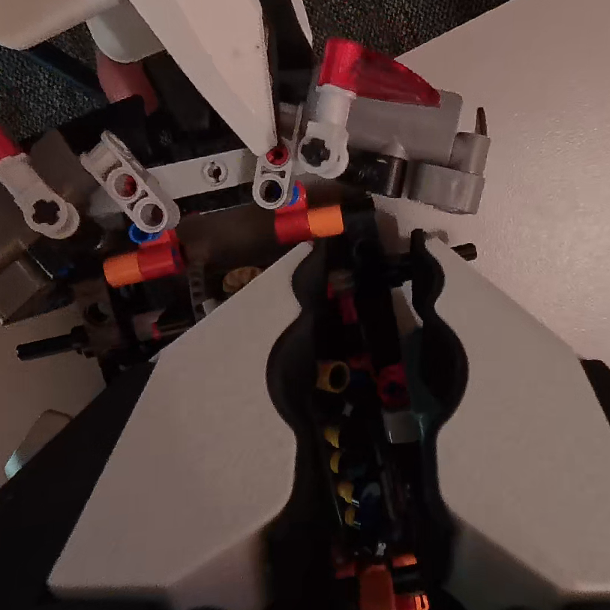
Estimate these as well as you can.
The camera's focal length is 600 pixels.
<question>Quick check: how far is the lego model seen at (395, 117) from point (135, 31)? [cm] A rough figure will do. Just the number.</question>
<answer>8</answer>
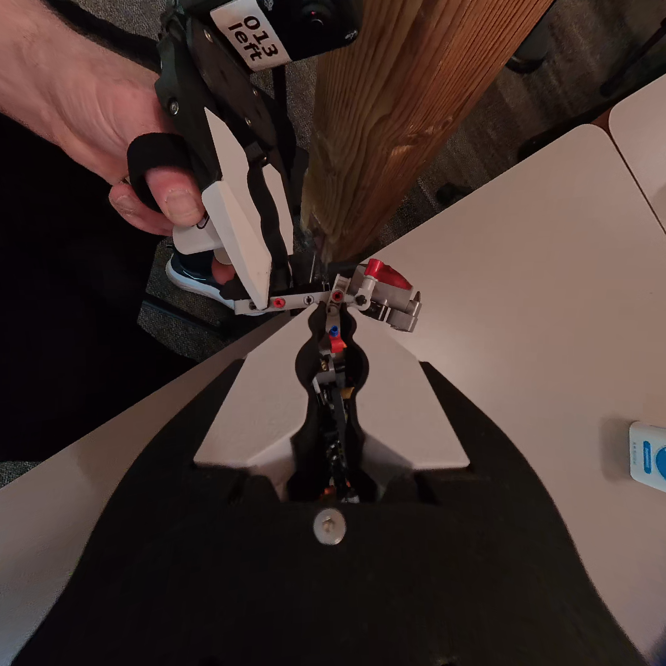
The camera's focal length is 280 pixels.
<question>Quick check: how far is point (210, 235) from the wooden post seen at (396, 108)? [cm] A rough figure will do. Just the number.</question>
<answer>31</answer>
